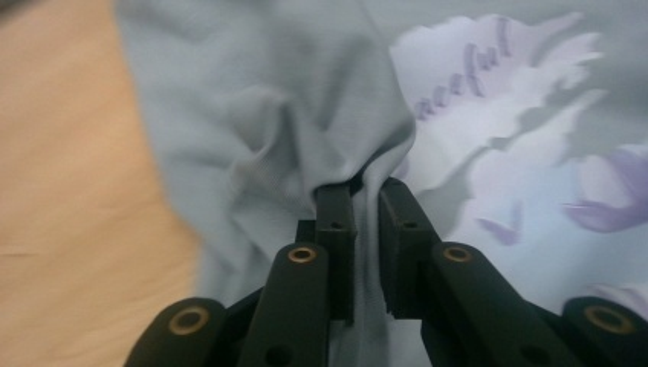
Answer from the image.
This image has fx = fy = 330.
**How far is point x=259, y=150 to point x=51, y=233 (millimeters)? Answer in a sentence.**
The distance from point x=259, y=150 to point x=51, y=233 is 111 millimeters.

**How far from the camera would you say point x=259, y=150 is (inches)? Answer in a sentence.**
Point x=259, y=150 has a depth from the camera of 5.1 inches.

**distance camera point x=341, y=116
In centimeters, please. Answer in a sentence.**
From where the picture was taken, point x=341, y=116 is about 11.9 centimeters away.

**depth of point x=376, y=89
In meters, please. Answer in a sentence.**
The camera is separated from point x=376, y=89 by 0.119 meters.

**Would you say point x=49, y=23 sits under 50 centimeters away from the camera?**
yep

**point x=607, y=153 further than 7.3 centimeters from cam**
yep

